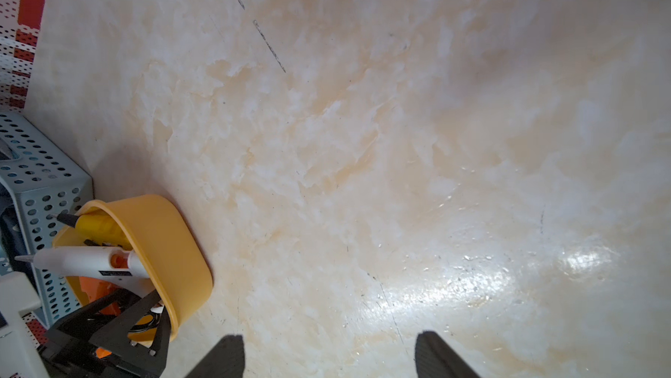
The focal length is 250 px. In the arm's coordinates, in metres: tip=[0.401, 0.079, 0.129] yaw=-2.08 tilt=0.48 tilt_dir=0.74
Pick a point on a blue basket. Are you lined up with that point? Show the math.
Blue basket: at (48, 185)
Where the gripper would land: (395, 234)
Offset right in the picture ~ -0.436 m
Offset up in the picture ~ 0.004 m
Picture right, in the arm's axes = (cos(yaw), sin(yaw)) = (cos(-2.08), sin(-2.08)) = (-0.487, -0.873)
Picture up, in the arm's axes = (-sin(yaw), cos(yaw)) = (0.873, -0.487)
Move = offset right * picture right + offset up * picture up = -0.436 * (-0.487, -0.873) + 0.004 * (0.873, -0.487) = (0.216, 0.379) m
Target = tip + move = (0.401, 0.079) + (0.216, 0.379) = (0.617, 0.458) m
Distance to move = sqrt(0.216**2 + 0.379**2) = 0.436 m
Lined up (within 0.02 m)? 0.436 >= 0.02, so no
